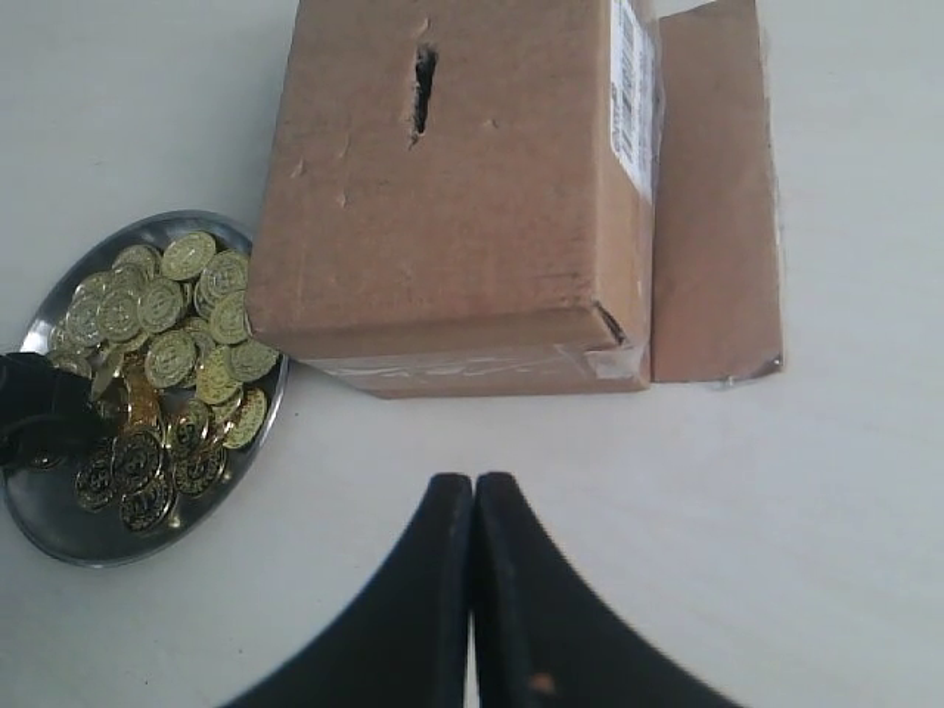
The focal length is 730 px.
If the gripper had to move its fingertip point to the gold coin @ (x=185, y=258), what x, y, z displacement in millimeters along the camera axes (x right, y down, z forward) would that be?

(-168, -71, 313)

